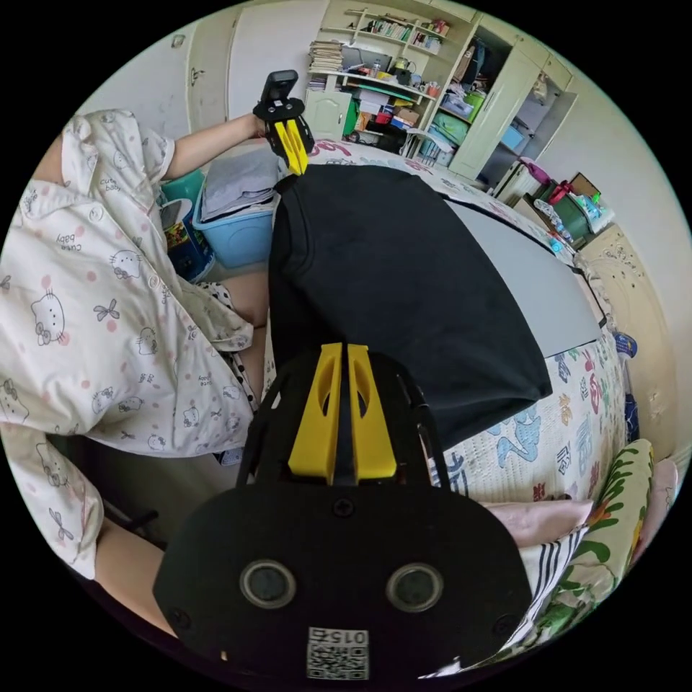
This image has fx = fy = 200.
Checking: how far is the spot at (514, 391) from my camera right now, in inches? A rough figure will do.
about 14 inches

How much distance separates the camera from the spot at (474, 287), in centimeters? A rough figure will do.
about 43 centimeters

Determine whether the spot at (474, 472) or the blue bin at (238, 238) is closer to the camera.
the spot at (474, 472)

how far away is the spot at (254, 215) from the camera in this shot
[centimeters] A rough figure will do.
about 86 centimeters

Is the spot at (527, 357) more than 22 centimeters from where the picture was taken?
yes

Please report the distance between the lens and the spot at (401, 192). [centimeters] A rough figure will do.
about 52 centimeters

